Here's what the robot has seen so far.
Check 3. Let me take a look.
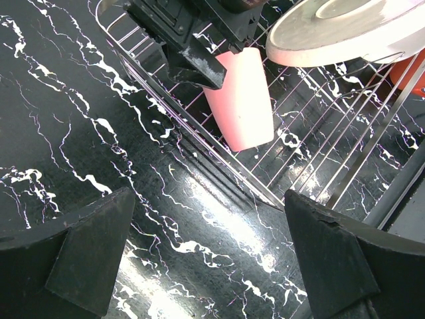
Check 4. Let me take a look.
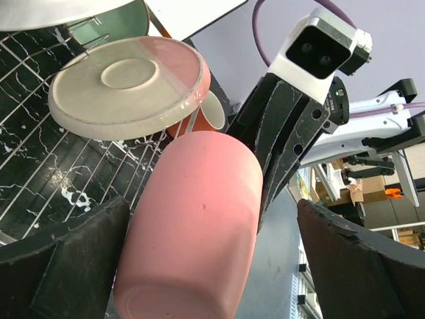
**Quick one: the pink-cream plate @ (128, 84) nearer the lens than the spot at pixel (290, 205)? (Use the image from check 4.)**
yes

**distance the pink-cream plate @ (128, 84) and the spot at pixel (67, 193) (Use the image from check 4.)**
I get 17.2 centimeters.

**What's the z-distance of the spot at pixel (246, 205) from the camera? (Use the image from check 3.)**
It's 36.4 centimeters away.

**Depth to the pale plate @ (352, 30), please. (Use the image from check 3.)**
Roughly 23.1 centimeters.

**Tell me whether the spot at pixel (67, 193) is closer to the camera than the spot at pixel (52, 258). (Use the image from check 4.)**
no

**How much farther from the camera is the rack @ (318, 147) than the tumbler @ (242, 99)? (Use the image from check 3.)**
The rack @ (318, 147) is farther by 13.2 centimeters.

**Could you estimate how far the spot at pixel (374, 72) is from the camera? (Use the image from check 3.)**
The camera is 46.1 centimeters from the spot at pixel (374, 72).

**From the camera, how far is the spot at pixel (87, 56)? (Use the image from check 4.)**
The camera is 39.5 centimeters from the spot at pixel (87, 56).

